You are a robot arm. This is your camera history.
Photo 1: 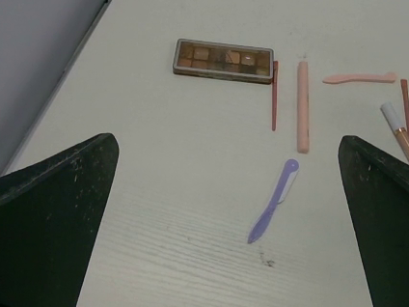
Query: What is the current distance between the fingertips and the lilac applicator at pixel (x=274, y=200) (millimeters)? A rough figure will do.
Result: ~279 mm
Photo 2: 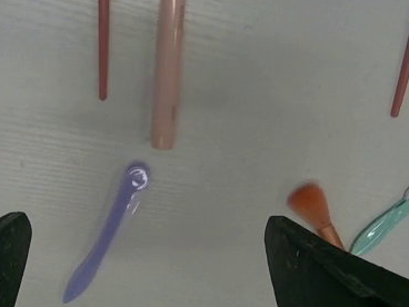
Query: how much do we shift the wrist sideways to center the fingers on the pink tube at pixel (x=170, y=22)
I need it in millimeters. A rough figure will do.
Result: 9 mm right
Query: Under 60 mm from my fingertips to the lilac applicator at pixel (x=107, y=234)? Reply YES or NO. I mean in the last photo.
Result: NO
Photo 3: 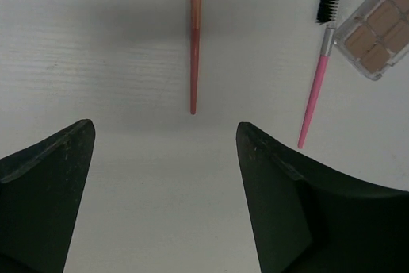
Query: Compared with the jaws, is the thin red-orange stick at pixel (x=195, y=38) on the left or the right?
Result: right
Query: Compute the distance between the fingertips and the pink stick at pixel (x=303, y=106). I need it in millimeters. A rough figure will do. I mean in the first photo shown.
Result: ~336 mm
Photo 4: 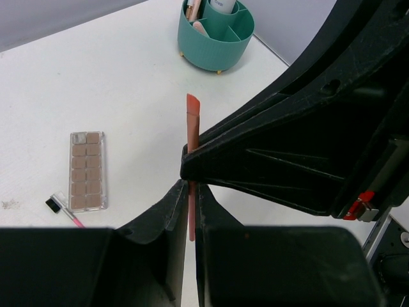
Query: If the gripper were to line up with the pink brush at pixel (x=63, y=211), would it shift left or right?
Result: left
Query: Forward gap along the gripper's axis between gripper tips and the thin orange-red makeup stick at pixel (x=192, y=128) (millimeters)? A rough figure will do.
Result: ~9 mm
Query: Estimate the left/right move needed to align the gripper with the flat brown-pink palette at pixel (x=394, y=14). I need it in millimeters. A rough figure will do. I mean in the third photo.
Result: 155 mm right
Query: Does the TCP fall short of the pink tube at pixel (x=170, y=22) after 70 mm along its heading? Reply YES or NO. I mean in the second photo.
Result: YES
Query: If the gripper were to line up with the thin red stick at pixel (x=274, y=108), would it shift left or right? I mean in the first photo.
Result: right
